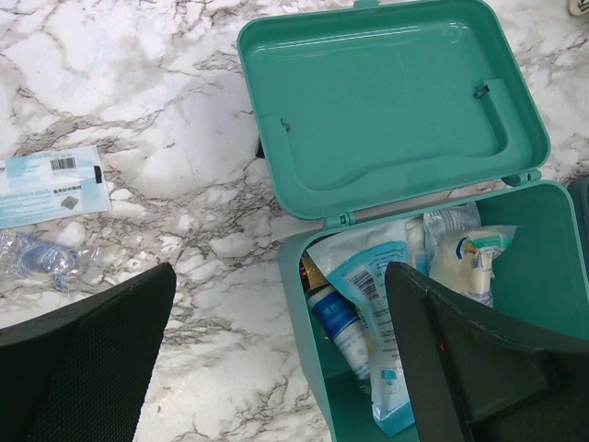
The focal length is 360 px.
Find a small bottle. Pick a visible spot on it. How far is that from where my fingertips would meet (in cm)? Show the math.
Where the fingertips would meet: pixel (280, 270), depth ~ 14.9 cm
Small bottle: pixel (329, 308), depth ~ 32.1 cm
Ahead = object depth - fingertip depth = 32.1 - 14.9 = 17.2 cm
Right of the fingertips ~ 3.6 cm
Down from the fingertips ~ 5.5 cm
Straight-line distance = sqrt(ahead**2 + right**2 + down**2) = sqrt(17.2**2 + 3.6**2 + 5.5**2) = 18.4 cm
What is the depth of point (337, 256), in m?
0.290
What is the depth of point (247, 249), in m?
0.345
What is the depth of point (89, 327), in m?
0.086
